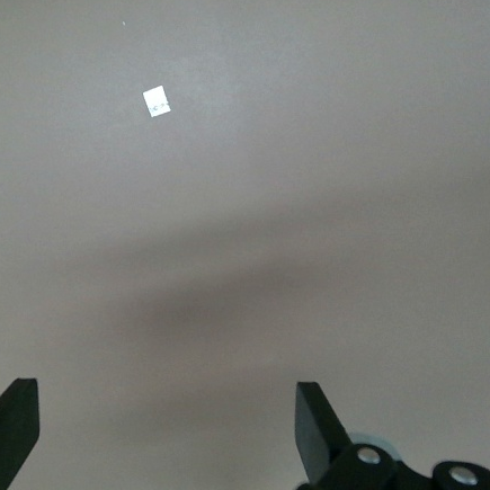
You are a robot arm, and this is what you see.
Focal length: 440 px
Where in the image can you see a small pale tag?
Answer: <157, 101>
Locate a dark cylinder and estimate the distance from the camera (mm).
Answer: I can't find the dark cylinder in this picture.
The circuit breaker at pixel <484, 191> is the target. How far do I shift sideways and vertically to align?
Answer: I can't tell, because I don't see any circuit breaker.
